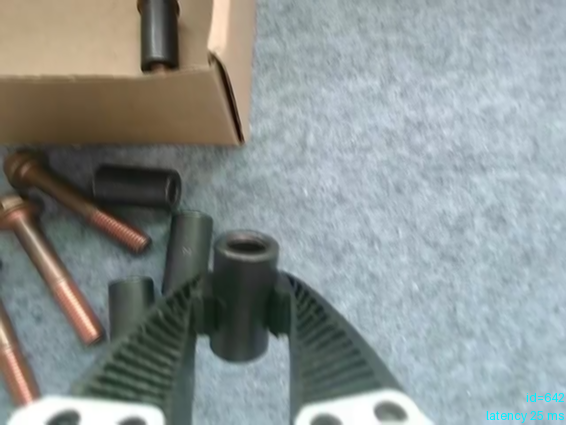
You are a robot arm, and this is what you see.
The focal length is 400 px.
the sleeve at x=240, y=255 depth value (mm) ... 108
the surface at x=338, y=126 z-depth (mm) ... 195
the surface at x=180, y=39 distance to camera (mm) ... 208
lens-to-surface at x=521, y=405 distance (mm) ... 156
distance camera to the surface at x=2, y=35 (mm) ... 216
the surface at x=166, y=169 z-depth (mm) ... 191
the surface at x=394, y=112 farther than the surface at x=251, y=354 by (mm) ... 77
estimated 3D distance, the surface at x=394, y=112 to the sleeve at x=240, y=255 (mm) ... 125
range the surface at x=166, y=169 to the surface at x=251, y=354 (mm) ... 107
